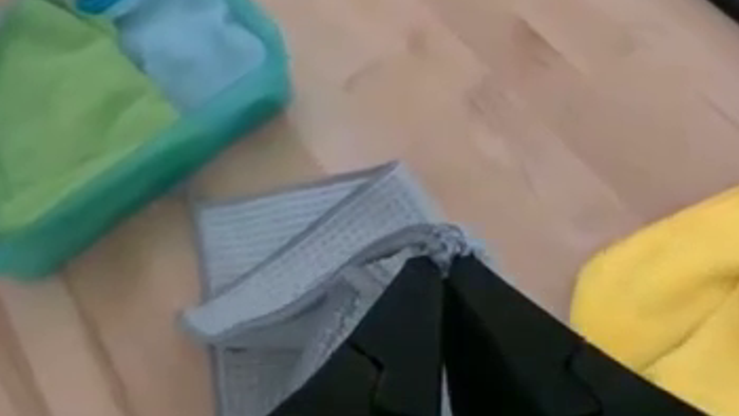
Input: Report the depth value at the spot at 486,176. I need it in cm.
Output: The depth is 46.3 centimeters.
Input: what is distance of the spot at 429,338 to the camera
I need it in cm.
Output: Roughly 7.6 centimeters from the viewpoint.
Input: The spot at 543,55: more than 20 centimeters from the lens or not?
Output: yes
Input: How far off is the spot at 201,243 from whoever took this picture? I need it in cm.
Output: The camera is 47.2 centimeters from the spot at 201,243.
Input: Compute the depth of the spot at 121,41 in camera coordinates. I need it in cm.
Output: Around 52.0 centimeters.
